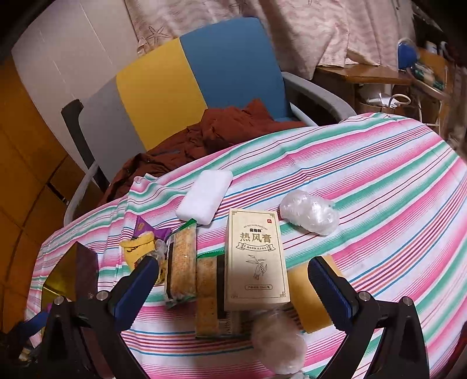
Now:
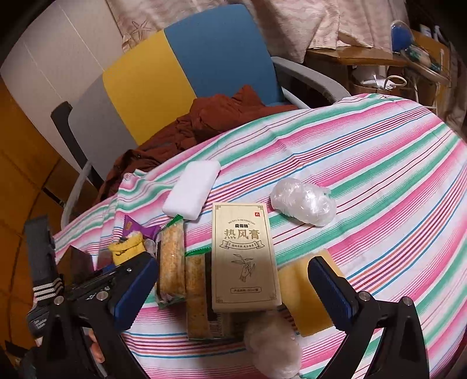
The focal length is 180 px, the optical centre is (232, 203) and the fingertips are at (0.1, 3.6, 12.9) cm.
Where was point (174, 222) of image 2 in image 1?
[188, 225]
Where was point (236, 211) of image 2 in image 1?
[250, 217]
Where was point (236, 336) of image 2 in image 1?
[243, 334]
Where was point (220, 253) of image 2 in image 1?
[236, 253]
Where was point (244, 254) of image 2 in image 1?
[257, 255]
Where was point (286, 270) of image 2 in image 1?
[293, 273]
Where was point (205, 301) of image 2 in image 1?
[216, 301]
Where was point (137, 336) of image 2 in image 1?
[141, 334]
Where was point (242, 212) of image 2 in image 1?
[255, 218]
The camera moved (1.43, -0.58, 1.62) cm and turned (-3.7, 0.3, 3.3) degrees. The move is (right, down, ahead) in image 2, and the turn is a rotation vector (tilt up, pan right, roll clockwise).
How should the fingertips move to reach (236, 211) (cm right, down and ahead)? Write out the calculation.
Match in image 1: (250, 217)
Lens distortion: too large to triangulate
Depth by eye ≈ 16.3 cm
Right of the camera = (x - centre x) × depth / focal length = (236 - 232) × 16.3 / 180 = 0.4 cm
Down from the camera = (y - centre y) × depth / focal length = (211 - 203) × 16.3 / 180 = 0.7 cm
Offset = (right, down, depth) - fingertips = (0.4, 0.7, 16.3) - (0.1, 3.6, 12.9) = (0.3, -2.9, 3.4) cm
Between the fingers? no
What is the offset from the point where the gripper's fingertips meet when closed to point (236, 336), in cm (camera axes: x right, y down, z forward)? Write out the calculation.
Match in image 1: (243, 334)
Lens distortion: too large to triangulate
Depth by eye ≈ 14.1 cm
Right of the camera ≈ 0.3 cm
Down from the camera ≈ 13.0 cm
Offset = (right, down, depth) - fingertips = (0.3, 13.0, 14.1) - (0.1, 3.6, 12.9) = (0.2, 9.4, 1.2) cm
Between the fingers? no
